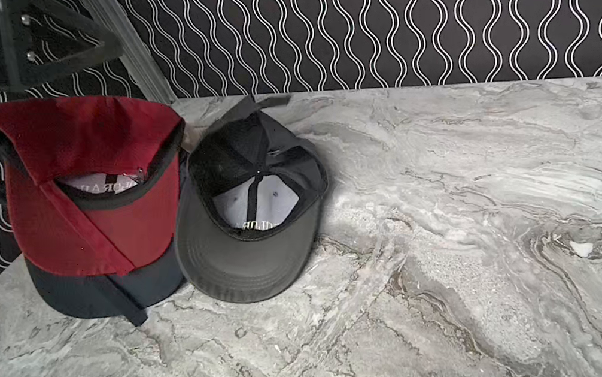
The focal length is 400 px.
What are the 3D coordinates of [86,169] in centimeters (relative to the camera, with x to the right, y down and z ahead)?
(-26.7, -2.3, 58.5)

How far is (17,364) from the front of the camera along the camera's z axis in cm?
56.3

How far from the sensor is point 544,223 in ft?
1.329

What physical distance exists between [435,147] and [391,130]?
0.089m

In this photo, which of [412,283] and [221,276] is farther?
[221,276]

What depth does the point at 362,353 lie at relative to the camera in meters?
0.390

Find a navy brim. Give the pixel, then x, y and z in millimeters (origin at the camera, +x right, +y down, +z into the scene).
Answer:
(72, 294), at (-266, 119, 552)

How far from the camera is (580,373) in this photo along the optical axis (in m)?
0.297

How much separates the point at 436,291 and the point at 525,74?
41.1cm

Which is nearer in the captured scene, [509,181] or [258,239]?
[509,181]

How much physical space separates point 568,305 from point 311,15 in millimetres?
588

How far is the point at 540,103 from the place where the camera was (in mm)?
546

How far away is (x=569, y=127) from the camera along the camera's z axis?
1.609 ft

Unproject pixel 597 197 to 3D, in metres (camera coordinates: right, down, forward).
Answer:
(0.336, 0.010, 0.400)

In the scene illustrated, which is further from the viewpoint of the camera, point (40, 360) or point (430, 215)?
point (40, 360)

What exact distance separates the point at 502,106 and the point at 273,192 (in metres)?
0.371

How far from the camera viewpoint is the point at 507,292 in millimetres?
370

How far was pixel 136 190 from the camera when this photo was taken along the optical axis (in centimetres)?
55.3
